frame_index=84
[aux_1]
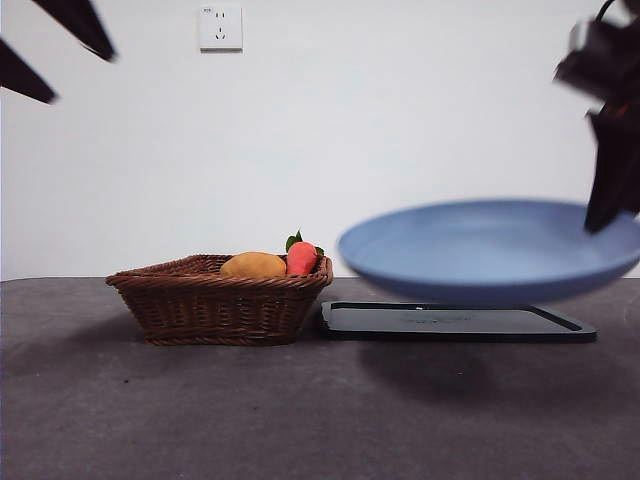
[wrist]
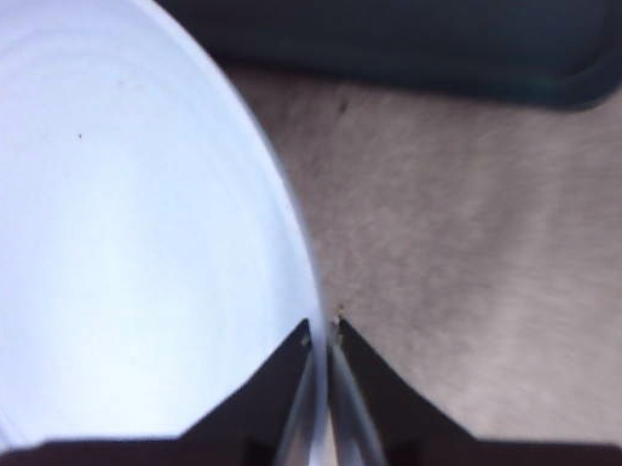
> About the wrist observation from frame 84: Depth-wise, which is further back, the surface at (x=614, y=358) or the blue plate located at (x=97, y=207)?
surface at (x=614, y=358)
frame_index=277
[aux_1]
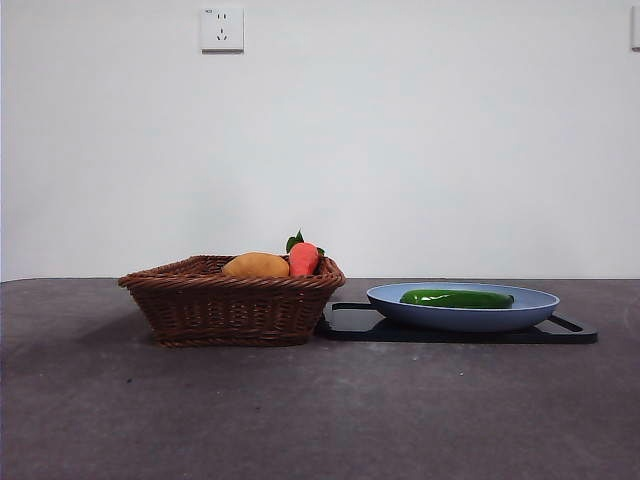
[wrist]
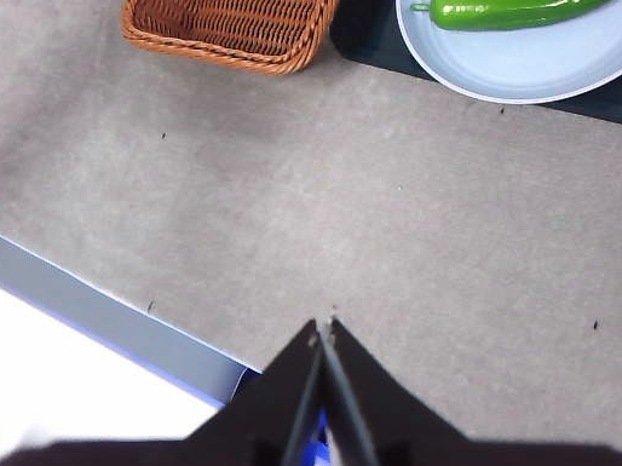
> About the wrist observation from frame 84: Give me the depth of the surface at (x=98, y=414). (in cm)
18.6
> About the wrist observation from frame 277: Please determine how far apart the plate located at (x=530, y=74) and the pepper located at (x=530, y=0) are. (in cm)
5.1
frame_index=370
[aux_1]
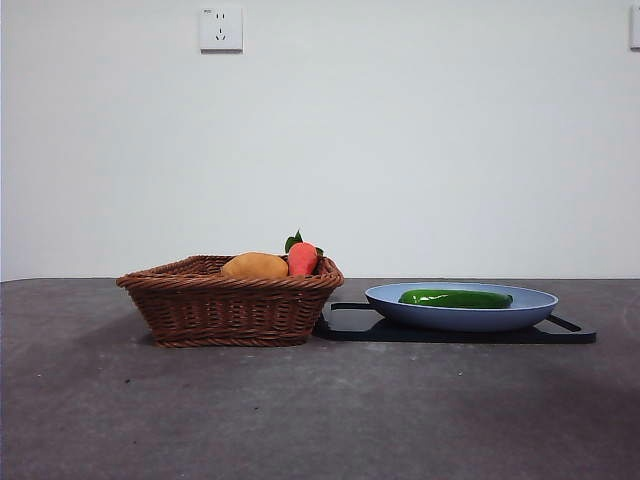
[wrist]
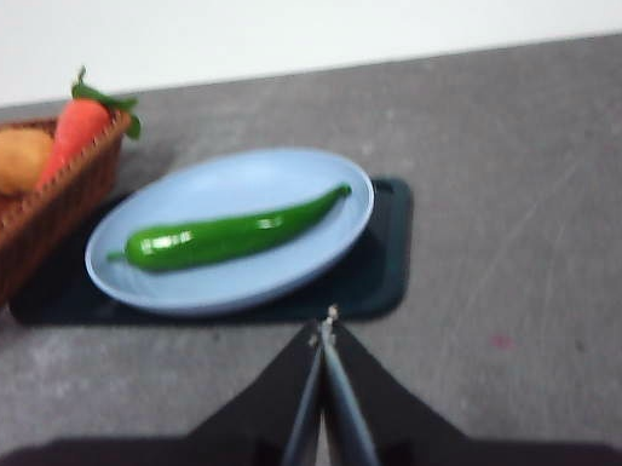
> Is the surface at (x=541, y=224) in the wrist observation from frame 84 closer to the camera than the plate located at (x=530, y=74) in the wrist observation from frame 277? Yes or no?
yes
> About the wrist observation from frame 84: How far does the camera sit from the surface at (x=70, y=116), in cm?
16.6
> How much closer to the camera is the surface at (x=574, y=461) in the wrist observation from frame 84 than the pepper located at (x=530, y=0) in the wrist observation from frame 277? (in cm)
32.7
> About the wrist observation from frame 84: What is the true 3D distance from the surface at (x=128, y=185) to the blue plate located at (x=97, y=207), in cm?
1.5
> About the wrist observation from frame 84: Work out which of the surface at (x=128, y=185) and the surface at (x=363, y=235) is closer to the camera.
surface at (x=128, y=185)
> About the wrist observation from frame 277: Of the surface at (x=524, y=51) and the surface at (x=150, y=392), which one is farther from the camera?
surface at (x=150, y=392)
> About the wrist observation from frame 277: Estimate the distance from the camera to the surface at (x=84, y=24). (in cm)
58.6
